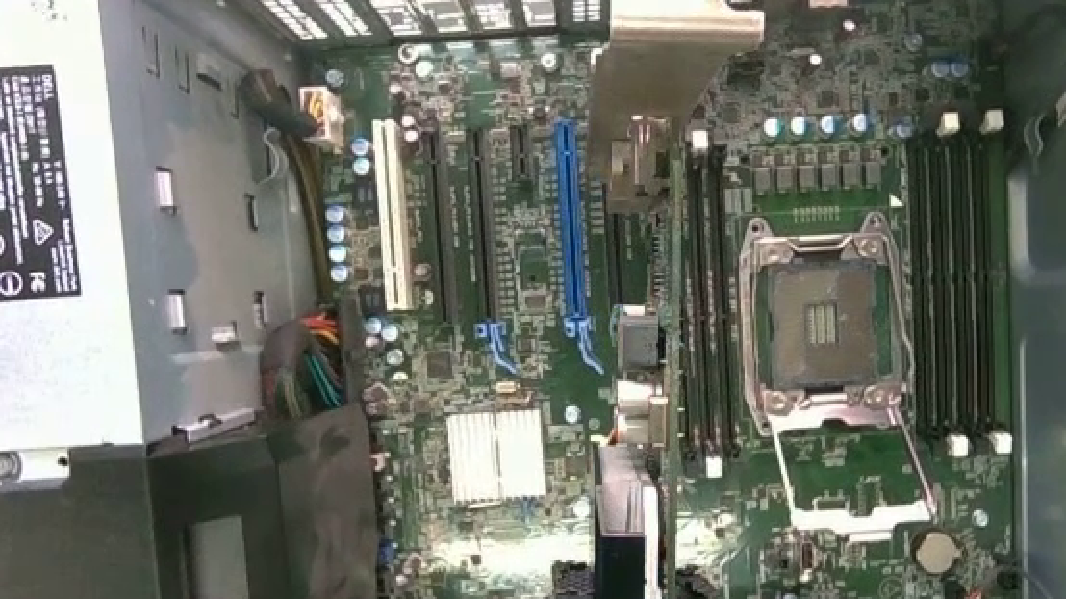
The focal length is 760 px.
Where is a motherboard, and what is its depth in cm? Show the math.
Location: (834, 216)
Endpoints: (362, 318), (1005, 278)
Size in pixels = √((1005 - 362)² + (318 - 278)²) = 644 px
Real size ≈ 30.5 cm
Depth = focal length · real size / size in pixels = 760 · 30.5 / 644 = 36.0 cm
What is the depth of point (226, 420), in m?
0.260
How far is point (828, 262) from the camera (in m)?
0.357
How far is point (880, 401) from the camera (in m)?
0.358
